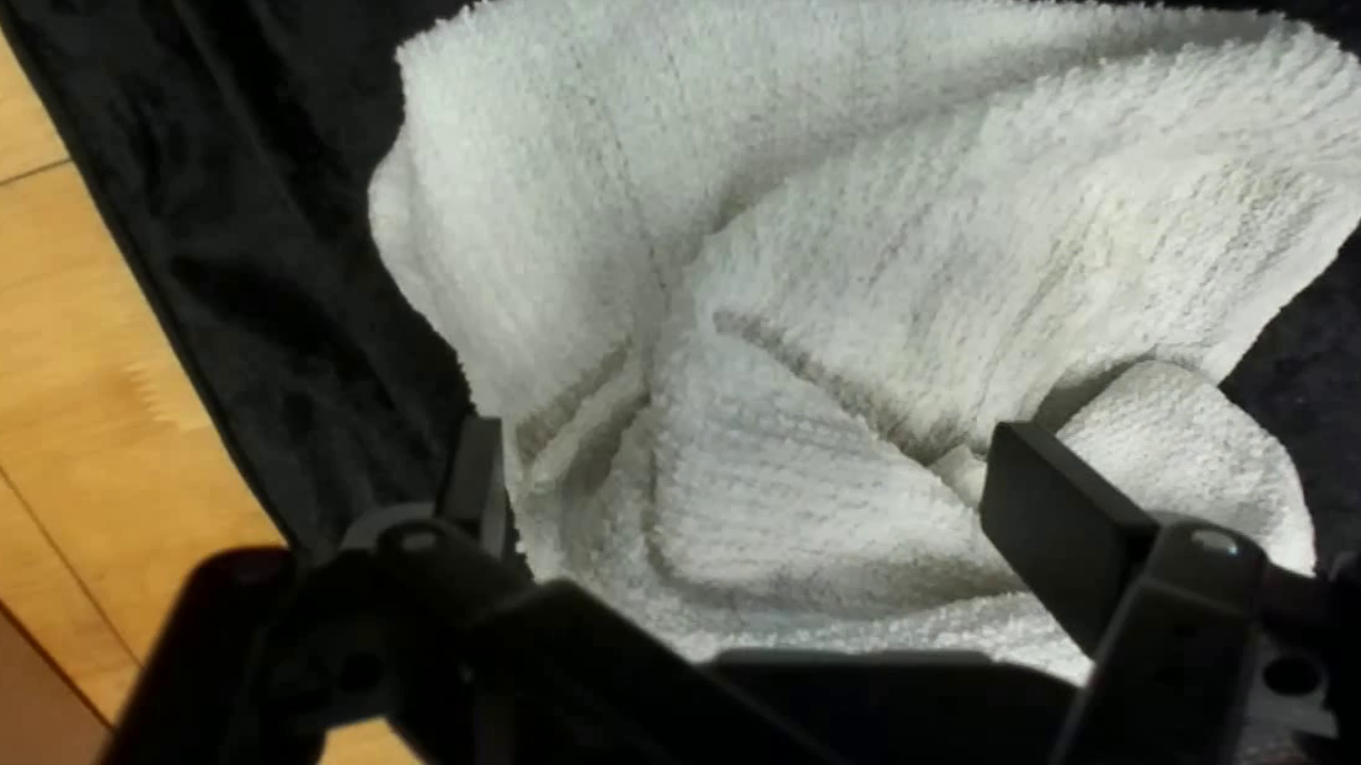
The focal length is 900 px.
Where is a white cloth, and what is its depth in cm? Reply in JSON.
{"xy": [805, 225], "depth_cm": 18.5}
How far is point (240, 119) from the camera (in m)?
0.21
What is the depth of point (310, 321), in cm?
23.2
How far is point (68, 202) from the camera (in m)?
0.23
